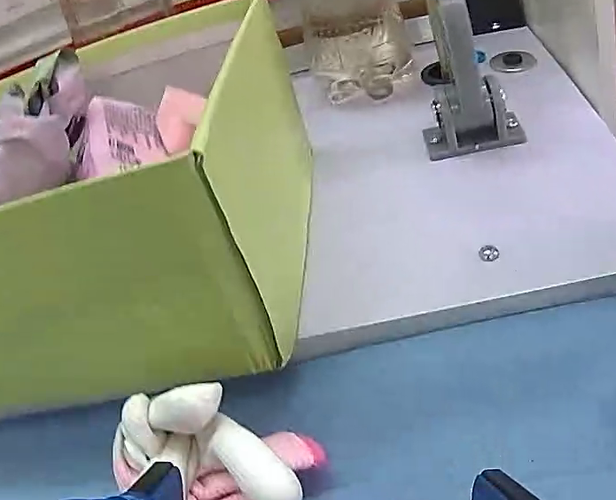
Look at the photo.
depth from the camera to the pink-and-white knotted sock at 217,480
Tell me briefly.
Looks like 18.8 cm.
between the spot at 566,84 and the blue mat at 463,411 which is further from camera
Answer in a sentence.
It's the spot at 566,84.
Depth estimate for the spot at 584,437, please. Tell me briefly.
Estimated at 19.2 cm.
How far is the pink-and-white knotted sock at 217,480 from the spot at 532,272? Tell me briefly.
Approximately 13.7 cm.
